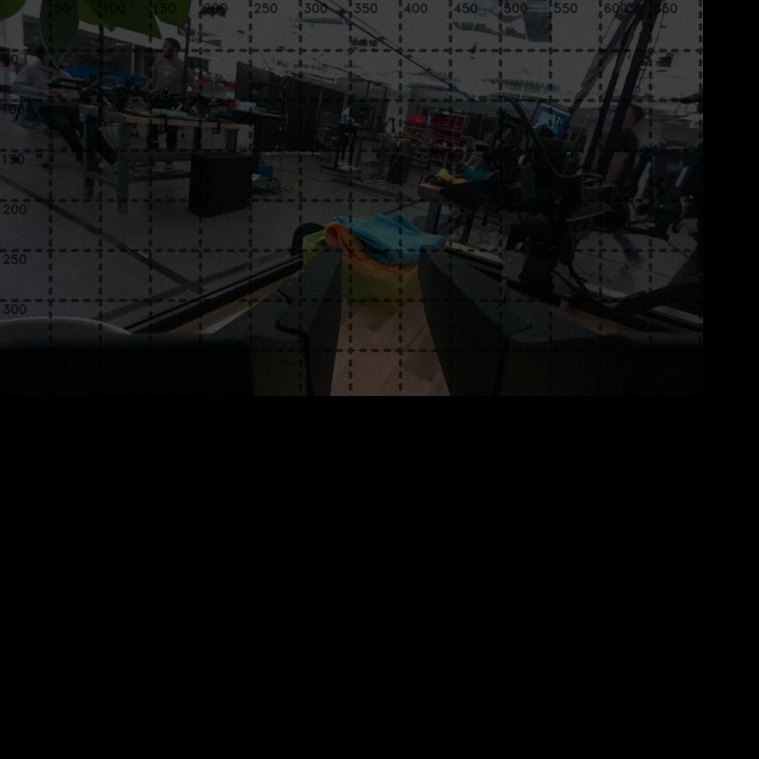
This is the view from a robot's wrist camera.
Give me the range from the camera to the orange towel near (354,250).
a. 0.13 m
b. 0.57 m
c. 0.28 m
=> b
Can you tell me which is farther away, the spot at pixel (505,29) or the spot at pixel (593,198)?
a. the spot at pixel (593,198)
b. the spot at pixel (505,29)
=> b
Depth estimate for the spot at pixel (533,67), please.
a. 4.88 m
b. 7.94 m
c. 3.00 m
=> a
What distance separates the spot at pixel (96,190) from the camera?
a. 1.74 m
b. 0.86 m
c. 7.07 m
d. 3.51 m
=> d
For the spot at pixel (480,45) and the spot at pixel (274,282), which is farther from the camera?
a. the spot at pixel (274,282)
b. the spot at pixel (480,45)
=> b
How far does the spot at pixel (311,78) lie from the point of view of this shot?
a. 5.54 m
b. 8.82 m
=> a
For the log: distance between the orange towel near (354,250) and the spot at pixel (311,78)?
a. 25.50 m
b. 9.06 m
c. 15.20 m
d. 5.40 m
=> d
